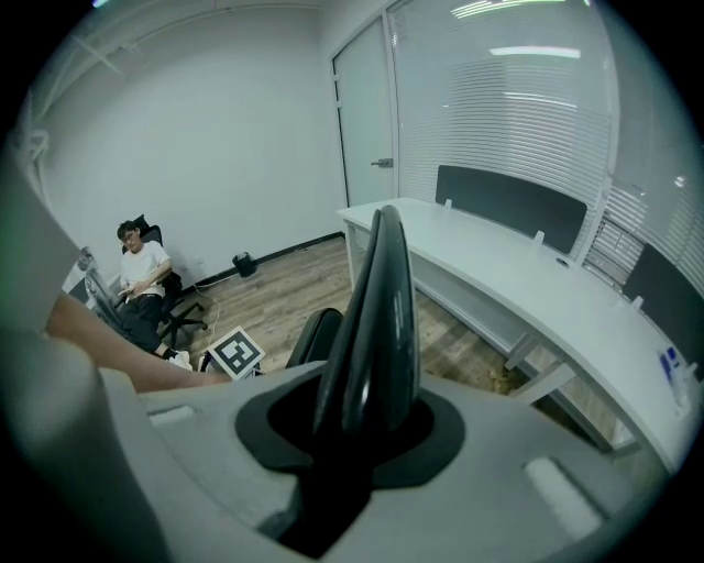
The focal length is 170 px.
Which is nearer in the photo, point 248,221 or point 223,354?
point 223,354

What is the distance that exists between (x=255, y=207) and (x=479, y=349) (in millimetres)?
2527

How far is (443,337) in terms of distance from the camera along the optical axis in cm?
105.8

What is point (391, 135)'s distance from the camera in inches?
40.16

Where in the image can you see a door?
(364, 121)

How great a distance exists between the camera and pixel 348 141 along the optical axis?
1495mm

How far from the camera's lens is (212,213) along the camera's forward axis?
145.2cm

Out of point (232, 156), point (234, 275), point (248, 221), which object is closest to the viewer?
point (232, 156)

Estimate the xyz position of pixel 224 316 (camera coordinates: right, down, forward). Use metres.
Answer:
(-1.267, 0.341, 1.345)

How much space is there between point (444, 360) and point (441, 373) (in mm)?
96

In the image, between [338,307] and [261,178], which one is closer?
[338,307]

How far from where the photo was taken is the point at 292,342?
3.686 feet

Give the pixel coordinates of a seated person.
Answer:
(141, 268)

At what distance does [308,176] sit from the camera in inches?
69.97

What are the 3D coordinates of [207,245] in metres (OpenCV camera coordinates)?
(-1.783, -0.425, 1.577)

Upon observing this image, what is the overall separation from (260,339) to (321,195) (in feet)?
5.894

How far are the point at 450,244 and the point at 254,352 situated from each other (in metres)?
0.627

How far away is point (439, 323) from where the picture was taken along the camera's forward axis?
1.150 m

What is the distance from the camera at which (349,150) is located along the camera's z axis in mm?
1551
